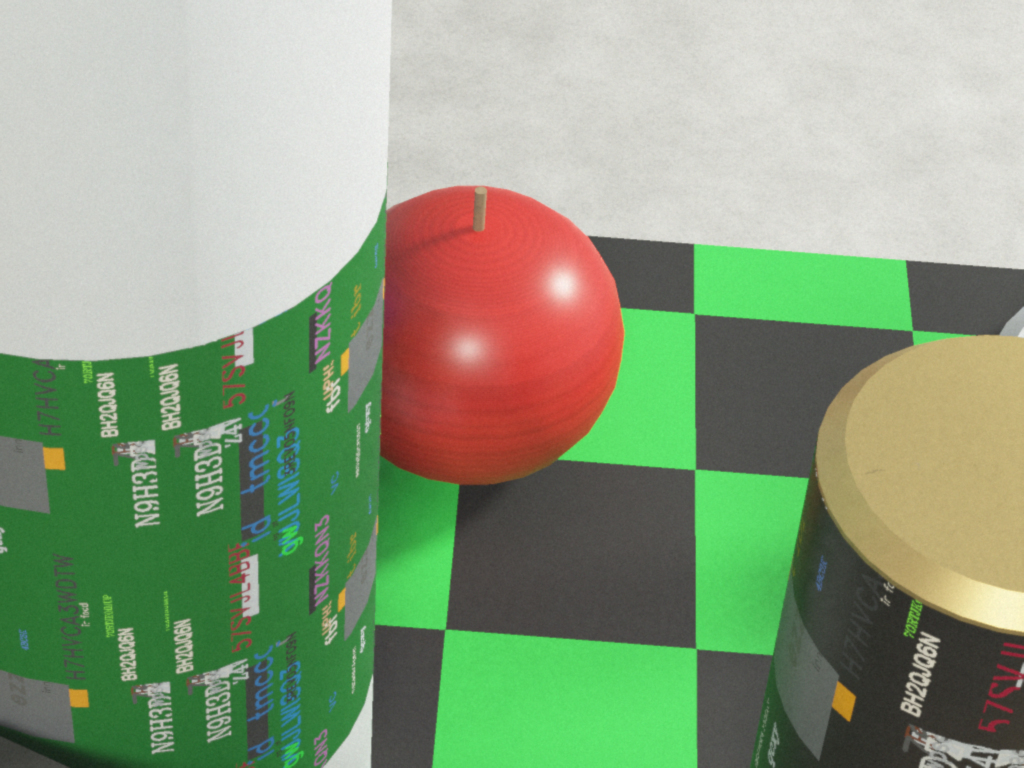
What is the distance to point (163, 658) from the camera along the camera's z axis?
0.387 metres

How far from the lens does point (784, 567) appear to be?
0.530 metres

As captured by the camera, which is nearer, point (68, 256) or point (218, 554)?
point (68, 256)

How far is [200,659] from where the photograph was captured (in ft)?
1.279

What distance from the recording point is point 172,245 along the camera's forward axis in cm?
32.9

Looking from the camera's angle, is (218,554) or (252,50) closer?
(252,50)

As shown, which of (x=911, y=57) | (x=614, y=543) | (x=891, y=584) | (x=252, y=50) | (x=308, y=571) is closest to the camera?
(x=252, y=50)

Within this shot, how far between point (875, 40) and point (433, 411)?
145.8cm

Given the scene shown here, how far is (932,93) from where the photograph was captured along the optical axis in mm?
1858

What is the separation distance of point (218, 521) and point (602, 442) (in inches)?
7.71

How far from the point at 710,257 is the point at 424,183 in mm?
1151

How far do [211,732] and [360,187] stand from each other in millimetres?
104

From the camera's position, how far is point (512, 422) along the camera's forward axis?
0.507m

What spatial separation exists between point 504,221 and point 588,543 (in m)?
0.074

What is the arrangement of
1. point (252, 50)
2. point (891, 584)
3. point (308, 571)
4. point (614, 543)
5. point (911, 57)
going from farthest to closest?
point (911, 57)
point (614, 543)
point (308, 571)
point (891, 584)
point (252, 50)

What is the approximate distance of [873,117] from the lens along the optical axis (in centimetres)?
183.2

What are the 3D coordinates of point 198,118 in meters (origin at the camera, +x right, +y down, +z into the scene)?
(-0.041, -0.035, 0.317)

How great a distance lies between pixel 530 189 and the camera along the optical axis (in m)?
1.746

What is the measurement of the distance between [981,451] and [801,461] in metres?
0.169

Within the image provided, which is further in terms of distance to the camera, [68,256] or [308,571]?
[308,571]

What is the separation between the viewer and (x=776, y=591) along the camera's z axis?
1.721 ft

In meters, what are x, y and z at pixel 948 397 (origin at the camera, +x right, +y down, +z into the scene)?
(0.071, 0.002, 0.393)

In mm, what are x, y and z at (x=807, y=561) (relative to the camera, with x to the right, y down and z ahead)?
(48, 29, 393)
